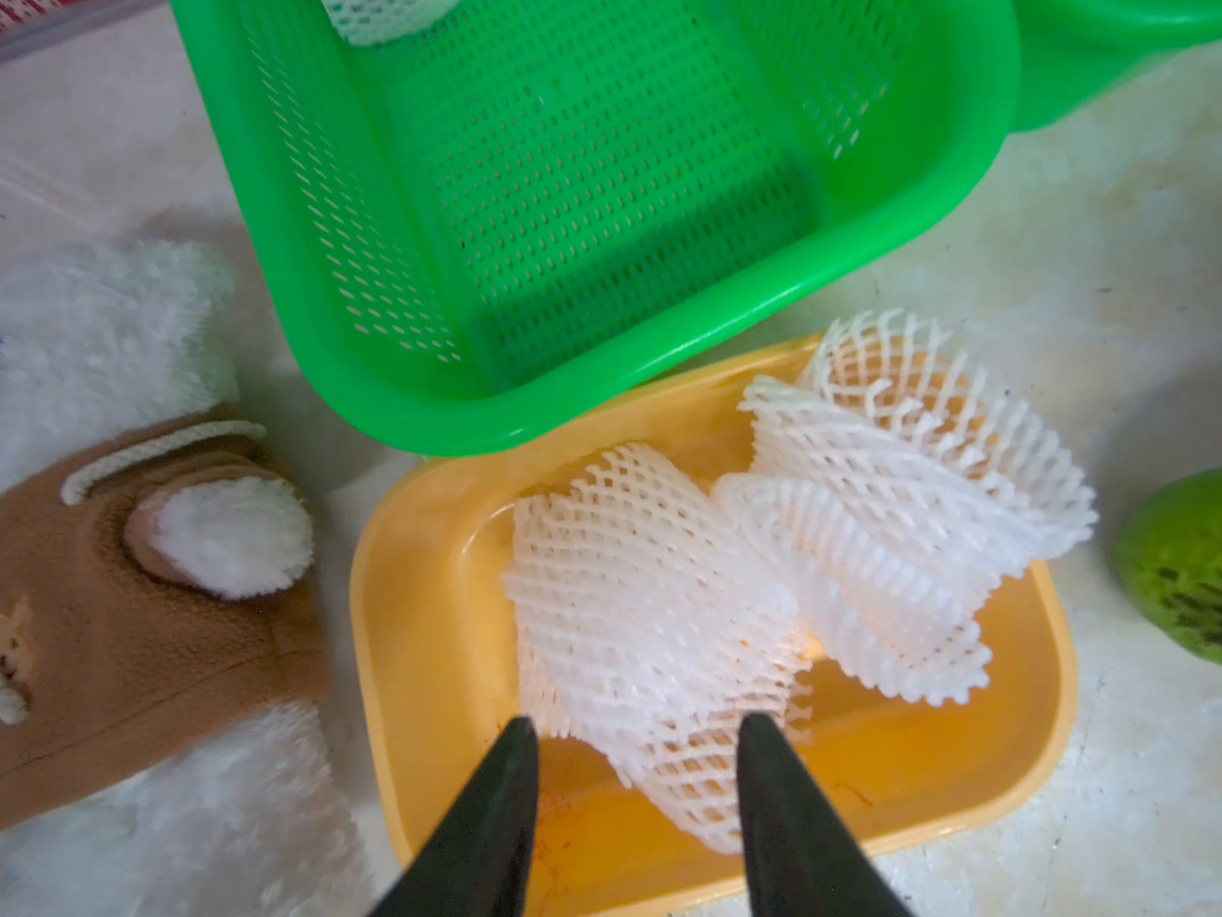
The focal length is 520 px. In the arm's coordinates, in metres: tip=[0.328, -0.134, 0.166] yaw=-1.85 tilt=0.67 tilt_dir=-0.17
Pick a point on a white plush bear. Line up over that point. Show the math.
White plush bear: pixel (92, 555)
Where the gripper would land: (660, 653)
Gap right in the picture ≈ -0.194 m
Gap up in the picture ≈ 0.035 m
Picture right, in the arm's axes = (cos(yaw), sin(yaw)) = (cos(-1.85), sin(-1.85)) = (-0.276, -0.961)
Picture up, in the arm's axes = (-sin(yaw), cos(yaw)) = (0.961, -0.276)
Move = gap right × picture right + gap up × picture up = -0.194 × (-0.276, -0.961) + 0.035 × (0.961, -0.276) = (0.087, 0.177) m
Target = tip + move = (0.328, -0.134) + (0.087, 0.177) = (0.415, 0.043) m
Distance to move = √(0.087² + 0.177²) = 0.197 m
Lined up before moving (within 0.02 m)? 0.197 ≥ 0.02, so no
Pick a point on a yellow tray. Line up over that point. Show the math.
Yellow tray: pixel (417, 634)
Where the gripper would land: (660, 653)
Gap right in the picture ≈ -0.104 m
Gap up in the picture ≈ 0.003 m
Picture right, in the arm's axes = (cos(yaw), sin(yaw)) = (cos(-1.85), sin(-1.85)) = (-0.276, -0.961)
Picture up, in the arm's axes = (-sin(yaw), cos(yaw)) = (0.961, -0.276)
Move = gap right × picture right + gap up × picture up = -0.104 × (-0.276, -0.961) + 0.003 × (0.961, -0.276) = (0.032, 0.099) m
Target = tip + move = (0.328, -0.134) + (0.032, 0.099) = (0.360, -0.035) m
Distance to move = √(0.032² + 0.099²) = 0.104 m
Lined up before moving (within 0.02 m)? 0.104 ≥ 0.02, so no
